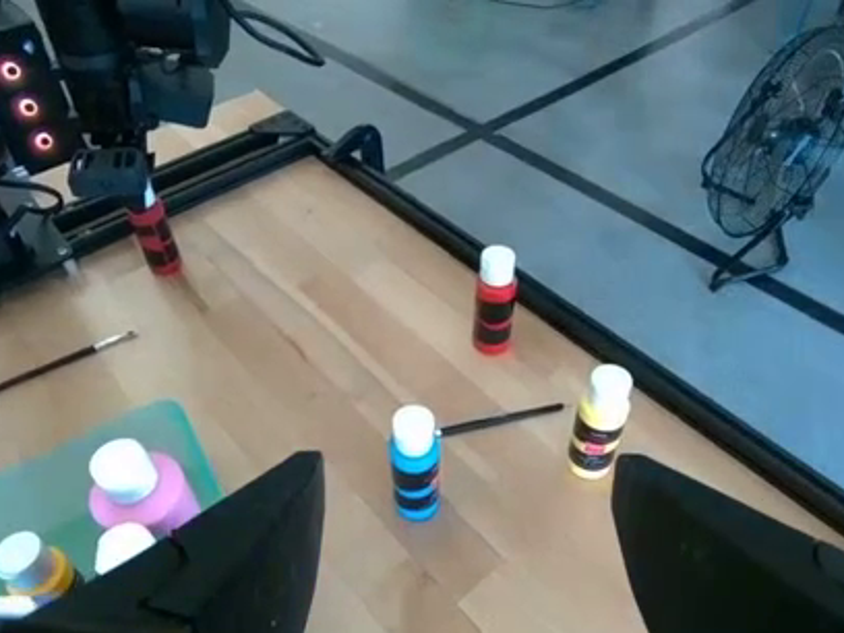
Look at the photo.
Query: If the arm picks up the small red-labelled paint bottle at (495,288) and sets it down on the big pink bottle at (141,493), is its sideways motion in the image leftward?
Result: Yes.
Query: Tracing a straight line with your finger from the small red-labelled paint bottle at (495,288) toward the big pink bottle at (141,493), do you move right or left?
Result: Left.
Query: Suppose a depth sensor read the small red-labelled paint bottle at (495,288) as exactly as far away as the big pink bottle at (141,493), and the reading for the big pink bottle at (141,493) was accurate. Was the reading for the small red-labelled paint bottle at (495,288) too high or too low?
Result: Too low.
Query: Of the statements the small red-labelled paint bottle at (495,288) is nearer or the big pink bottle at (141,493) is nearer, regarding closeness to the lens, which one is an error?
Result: The small red-labelled paint bottle is nearer.
